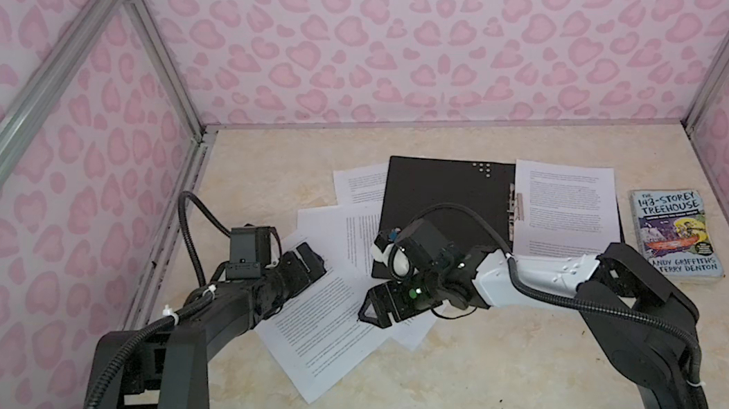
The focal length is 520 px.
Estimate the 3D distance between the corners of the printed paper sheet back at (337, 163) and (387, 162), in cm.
11.3
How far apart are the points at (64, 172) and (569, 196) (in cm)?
92.6
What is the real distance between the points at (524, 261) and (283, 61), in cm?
73.3
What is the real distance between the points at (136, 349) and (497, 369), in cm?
57.8
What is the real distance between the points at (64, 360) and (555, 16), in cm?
107.1
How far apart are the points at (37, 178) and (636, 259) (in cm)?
83.9
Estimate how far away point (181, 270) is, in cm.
100.6
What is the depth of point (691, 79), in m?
1.18
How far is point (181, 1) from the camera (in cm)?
101.5
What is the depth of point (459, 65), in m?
1.14
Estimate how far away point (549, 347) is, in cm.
89.8
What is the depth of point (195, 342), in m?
0.47
